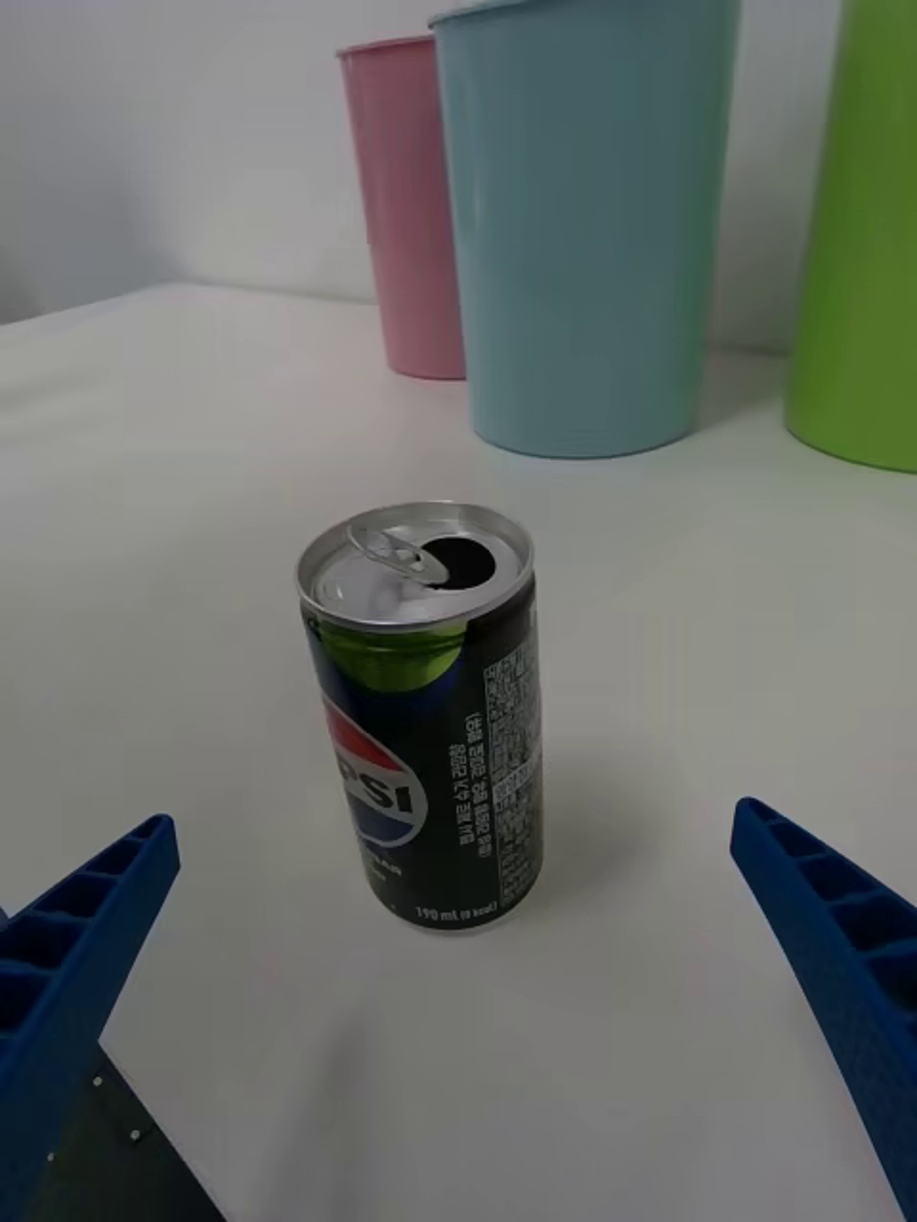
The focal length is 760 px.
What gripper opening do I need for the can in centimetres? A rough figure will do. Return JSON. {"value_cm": 5}
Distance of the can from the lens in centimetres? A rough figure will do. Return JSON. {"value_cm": 15}
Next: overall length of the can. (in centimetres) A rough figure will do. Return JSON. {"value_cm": 11}
